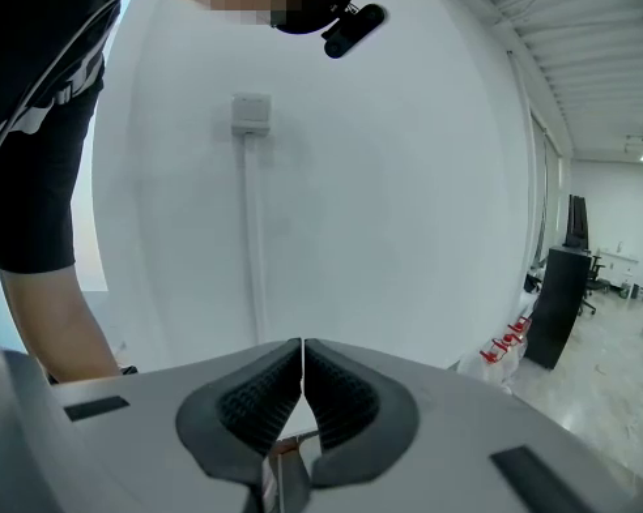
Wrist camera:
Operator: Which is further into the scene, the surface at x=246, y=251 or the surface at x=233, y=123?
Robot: The surface at x=246, y=251 is further away.
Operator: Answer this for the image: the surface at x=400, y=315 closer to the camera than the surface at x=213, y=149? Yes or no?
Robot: No
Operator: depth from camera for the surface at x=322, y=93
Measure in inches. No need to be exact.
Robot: 16 in from the camera.
